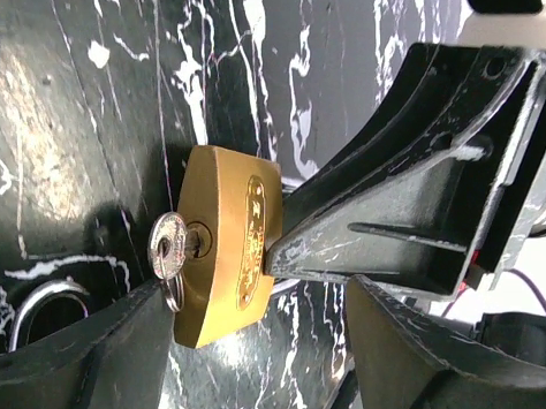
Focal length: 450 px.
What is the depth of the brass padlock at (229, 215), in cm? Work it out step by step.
Physical size ≈ 6.4 cm
Opposite edges: (227, 333), (231, 151)
Size in the image = sqrt((231 - 227)^2 + (333 - 151)^2) = 182 px
Distance from the camera = focal length * physical size / size in the image = 450 * 6.4 / 182 = 15.8 cm
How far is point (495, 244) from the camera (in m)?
0.182
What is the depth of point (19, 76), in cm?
10.3
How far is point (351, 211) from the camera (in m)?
0.169
